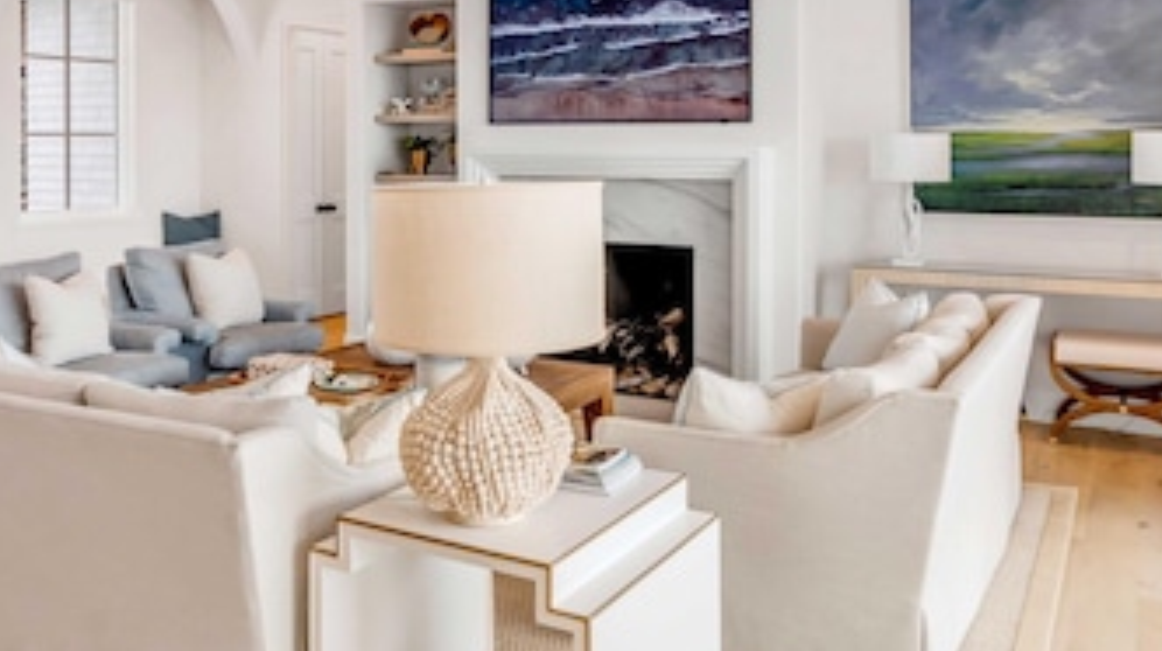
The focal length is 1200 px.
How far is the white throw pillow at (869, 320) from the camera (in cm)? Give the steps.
Endpoints: (824, 371), (901, 295)
Actual span ≈ 36.1 cm
Span in the image = sqrt((901 - 824)^2 + (371 - 295)^2) = 108 px
Distance from the camera = focal length * actual span / span in the image = 1200 * 36.1 / 108 = 401.1 cm
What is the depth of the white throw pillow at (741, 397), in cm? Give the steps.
Endpoints: (676, 400), (820, 405)
Actual span ≈ 35.2 cm
Span in the image = sqrt((820 - 676)^2 + (405 - 400)^2) = 144 px
Distance from the camera = focal length * actual span / span in the image = 1200 * 35.2 / 144 = 293.3 cm
